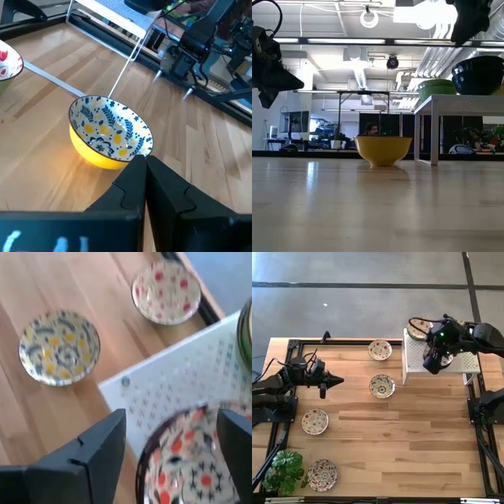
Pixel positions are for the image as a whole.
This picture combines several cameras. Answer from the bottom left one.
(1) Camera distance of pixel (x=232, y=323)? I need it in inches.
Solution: 10.1 in
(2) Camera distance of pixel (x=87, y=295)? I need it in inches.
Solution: 17.3 in
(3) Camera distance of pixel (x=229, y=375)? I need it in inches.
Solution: 9.5 in
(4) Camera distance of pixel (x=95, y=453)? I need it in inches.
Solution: 2.5 in
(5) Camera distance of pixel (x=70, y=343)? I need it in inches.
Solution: 16.0 in
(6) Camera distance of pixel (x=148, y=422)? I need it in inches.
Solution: 9.1 in
